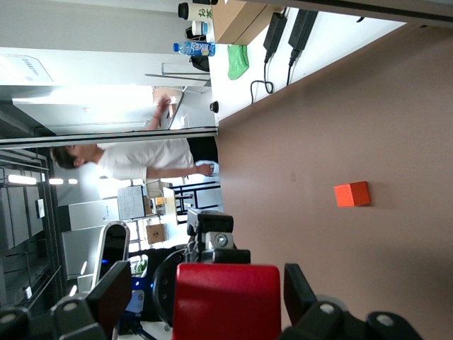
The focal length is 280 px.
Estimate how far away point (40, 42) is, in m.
2.226
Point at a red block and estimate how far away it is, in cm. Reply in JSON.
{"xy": [352, 194], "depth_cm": 57.6}
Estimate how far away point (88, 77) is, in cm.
279.2
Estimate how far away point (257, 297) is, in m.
0.129
